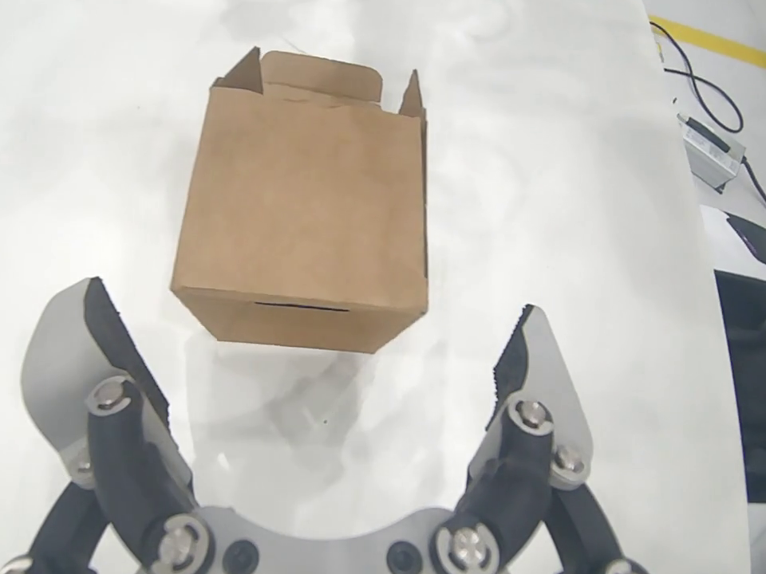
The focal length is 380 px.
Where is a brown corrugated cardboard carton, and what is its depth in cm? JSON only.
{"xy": [303, 241], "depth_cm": 12.4}
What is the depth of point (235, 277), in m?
0.118
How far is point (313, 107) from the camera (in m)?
0.141
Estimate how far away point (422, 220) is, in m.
0.130
